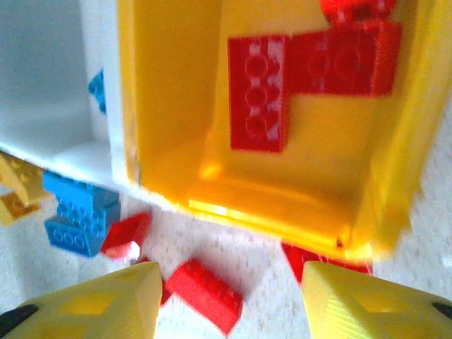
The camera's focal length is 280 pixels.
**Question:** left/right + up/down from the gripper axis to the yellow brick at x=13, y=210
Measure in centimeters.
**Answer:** Left: 24.2 cm, then down: 10.1 cm.

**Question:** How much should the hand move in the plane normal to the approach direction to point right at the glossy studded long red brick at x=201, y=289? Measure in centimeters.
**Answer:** Left: 2.2 cm, then down: 10.8 cm.

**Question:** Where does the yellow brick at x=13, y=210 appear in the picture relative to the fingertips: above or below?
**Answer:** Above.

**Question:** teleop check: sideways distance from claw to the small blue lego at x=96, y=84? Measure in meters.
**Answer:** Left: 0.097 m.

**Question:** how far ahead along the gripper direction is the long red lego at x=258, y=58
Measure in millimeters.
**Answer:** 78 mm.

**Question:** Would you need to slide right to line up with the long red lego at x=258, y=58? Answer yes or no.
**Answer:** Yes.

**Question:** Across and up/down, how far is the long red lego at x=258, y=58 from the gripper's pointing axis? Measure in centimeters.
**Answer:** Right: 1.4 cm, then up: 6.3 cm.

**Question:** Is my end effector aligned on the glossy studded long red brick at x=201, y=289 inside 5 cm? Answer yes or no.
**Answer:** No.

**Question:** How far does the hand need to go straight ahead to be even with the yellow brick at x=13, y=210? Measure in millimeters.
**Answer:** 187 mm.

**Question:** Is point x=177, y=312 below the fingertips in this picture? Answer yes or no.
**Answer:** Yes.

